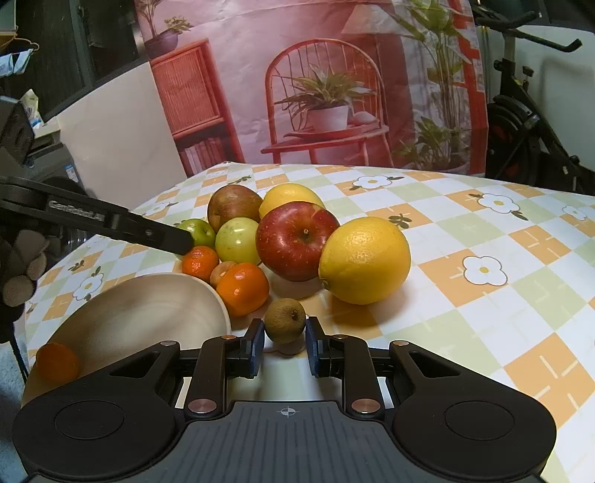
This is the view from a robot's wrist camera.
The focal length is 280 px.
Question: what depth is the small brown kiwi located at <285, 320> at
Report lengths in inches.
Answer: approx. 5.5 in

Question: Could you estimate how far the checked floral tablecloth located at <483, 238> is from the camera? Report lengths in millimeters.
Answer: approx. 210 mm

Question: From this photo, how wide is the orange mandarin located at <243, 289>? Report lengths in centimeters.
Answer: approx. 3.4 cm

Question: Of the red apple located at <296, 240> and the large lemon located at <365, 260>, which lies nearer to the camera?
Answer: the large lemon

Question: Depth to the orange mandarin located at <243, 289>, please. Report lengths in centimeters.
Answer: approx. 18.8 cm

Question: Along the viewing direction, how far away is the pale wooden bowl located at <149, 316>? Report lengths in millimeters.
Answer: approx. 215 mm

